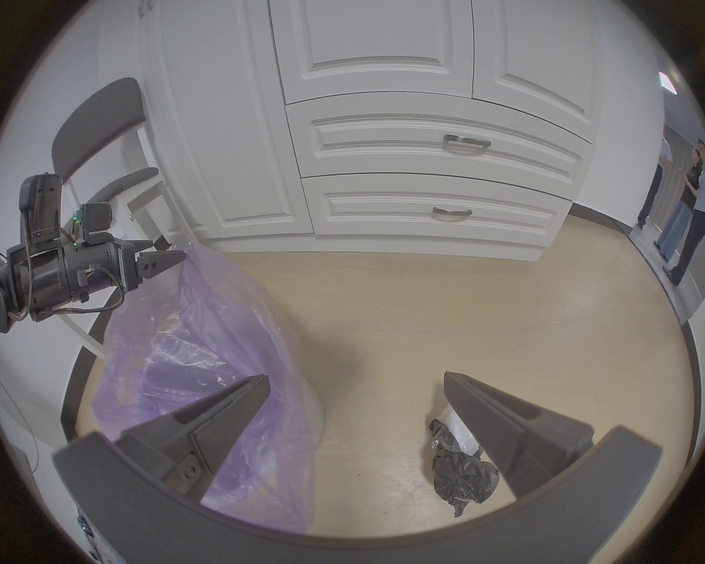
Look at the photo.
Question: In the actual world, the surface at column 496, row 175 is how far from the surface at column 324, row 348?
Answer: Around 58.8 cm

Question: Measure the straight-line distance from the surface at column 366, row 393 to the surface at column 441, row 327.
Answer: Around 23.2 cm

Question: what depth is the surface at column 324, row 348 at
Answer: Around 41.9 cm

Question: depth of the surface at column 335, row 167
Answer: Around 42.1 cm

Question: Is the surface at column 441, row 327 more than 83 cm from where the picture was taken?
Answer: No

